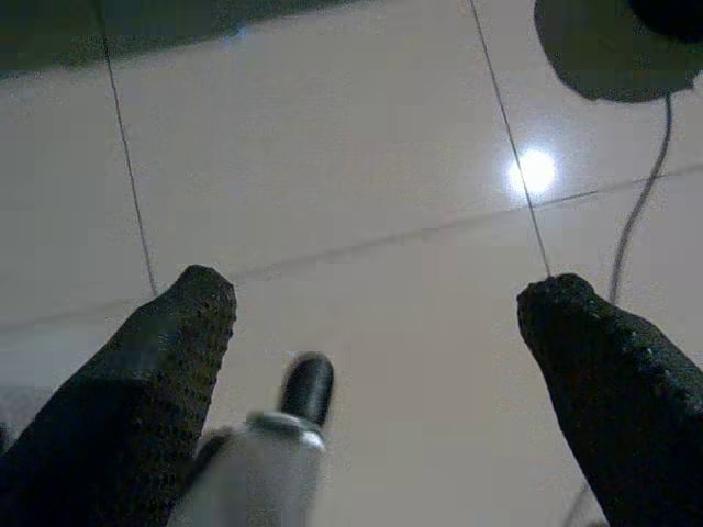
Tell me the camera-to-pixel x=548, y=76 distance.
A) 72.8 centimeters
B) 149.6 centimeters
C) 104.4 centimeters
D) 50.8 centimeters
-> A
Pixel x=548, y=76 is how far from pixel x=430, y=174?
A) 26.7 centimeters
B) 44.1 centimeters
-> A
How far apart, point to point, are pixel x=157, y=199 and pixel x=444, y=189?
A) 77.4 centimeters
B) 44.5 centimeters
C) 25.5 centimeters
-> B
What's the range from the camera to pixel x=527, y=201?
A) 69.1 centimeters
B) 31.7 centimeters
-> A
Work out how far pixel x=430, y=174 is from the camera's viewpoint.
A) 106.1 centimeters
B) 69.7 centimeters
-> B
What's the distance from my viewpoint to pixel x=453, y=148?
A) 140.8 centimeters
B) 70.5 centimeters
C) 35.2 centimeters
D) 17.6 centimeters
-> B
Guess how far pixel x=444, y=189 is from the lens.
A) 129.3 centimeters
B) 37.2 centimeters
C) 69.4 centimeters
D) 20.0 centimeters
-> C
